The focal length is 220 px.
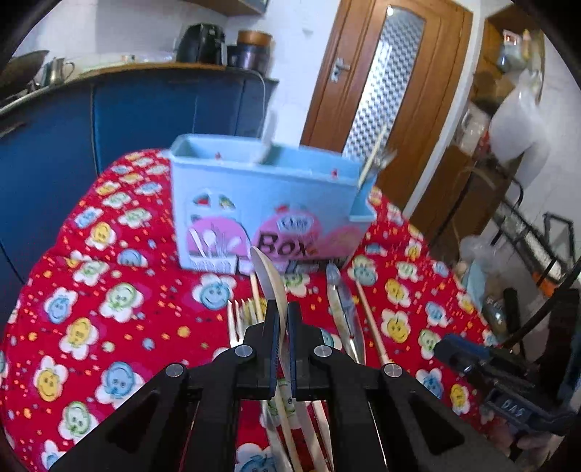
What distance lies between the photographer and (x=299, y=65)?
111.2 cm

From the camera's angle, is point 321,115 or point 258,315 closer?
point 258,315

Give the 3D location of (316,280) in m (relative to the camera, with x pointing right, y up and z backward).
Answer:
(0.031, -0.032, -0.224)

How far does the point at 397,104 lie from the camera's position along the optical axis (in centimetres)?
107.7

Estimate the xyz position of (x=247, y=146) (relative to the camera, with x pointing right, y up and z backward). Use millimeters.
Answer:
(-35, 93, -187)

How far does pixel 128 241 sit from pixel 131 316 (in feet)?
0.350

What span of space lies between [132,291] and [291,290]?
0.146m

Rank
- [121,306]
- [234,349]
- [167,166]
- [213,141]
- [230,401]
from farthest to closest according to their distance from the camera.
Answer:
1. [167,166]
2. [213,141]
3. [121,306]
4. [234,349]
5. [230,401]

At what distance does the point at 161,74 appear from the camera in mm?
478

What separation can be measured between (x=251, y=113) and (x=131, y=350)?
141.1 centimetres

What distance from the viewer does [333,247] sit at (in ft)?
0.714

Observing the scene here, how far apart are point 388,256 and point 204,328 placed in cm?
26.2

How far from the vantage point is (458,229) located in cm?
67.5

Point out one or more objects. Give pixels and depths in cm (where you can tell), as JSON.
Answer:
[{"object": "metal rack", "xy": [537, 232]}, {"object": "wooden fork", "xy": [238, 320], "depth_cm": 17.0}, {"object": "wooden door", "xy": [378, 80], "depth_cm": 102.6}, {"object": "pale wooden spoon", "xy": [268, 277], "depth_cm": 12.9}, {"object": "light blue utensil box", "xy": [265, 203], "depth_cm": 16.3}]

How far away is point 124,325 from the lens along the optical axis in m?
0.137

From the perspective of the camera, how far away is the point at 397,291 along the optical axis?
23.4 centimetres

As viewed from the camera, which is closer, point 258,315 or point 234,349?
point 234,349

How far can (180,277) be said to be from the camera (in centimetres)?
18.7
